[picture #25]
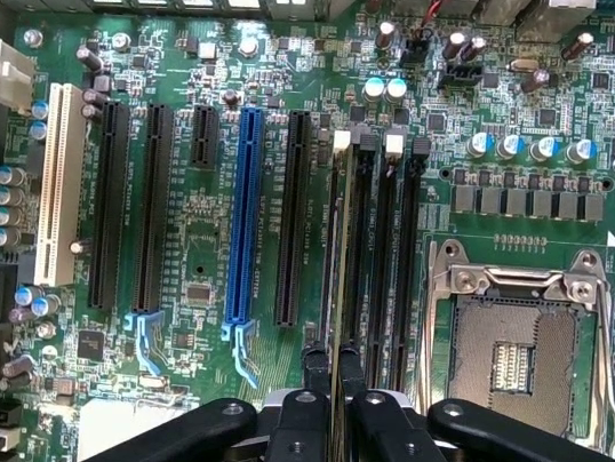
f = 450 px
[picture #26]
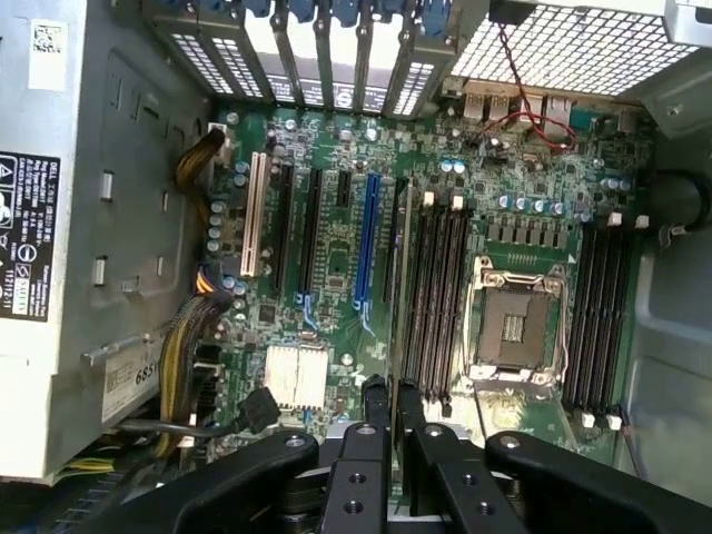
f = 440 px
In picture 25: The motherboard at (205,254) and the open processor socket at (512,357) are 0.14 meters apart.
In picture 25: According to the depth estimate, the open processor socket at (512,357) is 0.19 meters from the camera.
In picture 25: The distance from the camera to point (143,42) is 0.20 meters.
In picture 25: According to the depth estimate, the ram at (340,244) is 0.19 meters from the camera.
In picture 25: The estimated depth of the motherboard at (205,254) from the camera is 0.20 meters.
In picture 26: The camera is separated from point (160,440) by 0.25 meters.
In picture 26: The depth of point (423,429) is 0.12 meters.
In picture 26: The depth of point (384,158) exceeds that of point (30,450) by 0.15 meters.
